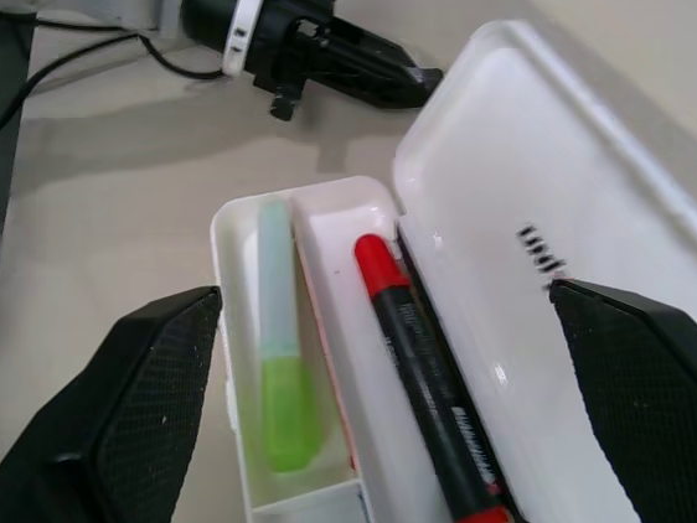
distance from camera to the spot at [99, 259]? Tell me briefly.
Answer: About 236 millimeters.
Are the camera and the spot at [424, 376] separated by more than 100 millimeters? Answer yes or no.
Answer: yes
In terms of distance to the camera, which is greater: the spot at [192, 300] or the spot at [210, 273]? Tell me briefly.
Answer: The spot at [210, 273], by depth.
